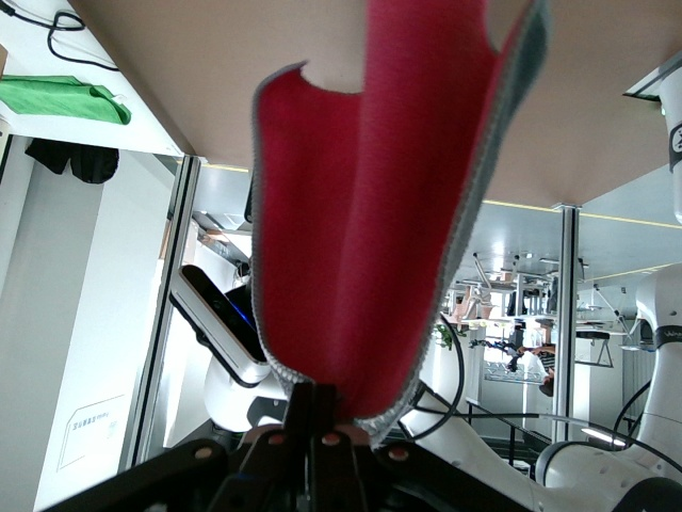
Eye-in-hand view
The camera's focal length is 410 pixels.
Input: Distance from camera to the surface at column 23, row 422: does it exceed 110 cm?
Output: yes
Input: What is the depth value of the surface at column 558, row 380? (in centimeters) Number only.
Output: 122.3
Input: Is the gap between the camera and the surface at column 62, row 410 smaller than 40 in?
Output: no
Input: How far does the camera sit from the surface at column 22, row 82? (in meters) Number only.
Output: 0.878
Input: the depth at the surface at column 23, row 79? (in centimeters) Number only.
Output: 87.8
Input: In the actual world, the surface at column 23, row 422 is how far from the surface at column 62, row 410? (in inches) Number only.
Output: 6.5
